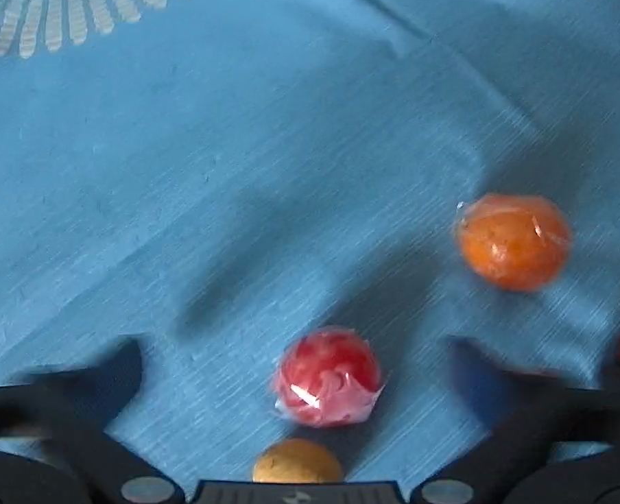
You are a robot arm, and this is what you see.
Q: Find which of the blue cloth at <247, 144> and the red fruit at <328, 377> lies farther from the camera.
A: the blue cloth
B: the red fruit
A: A: the blue cloth
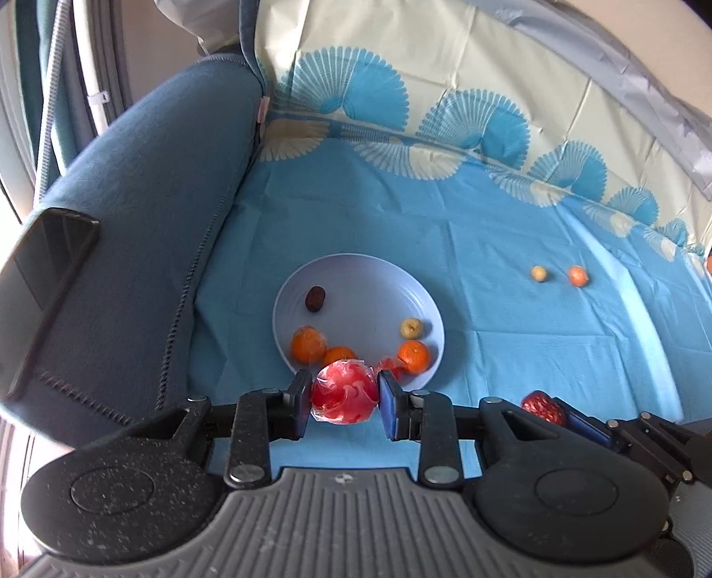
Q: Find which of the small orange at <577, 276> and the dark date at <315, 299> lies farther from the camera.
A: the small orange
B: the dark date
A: A: the small orange
